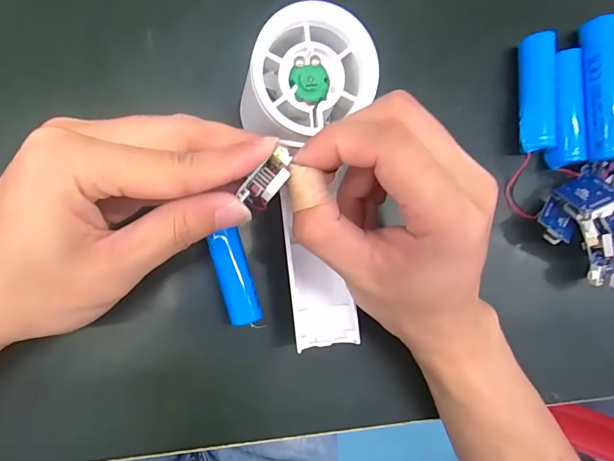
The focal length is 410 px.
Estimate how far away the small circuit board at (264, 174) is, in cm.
16.9
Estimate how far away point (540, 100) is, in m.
0.238
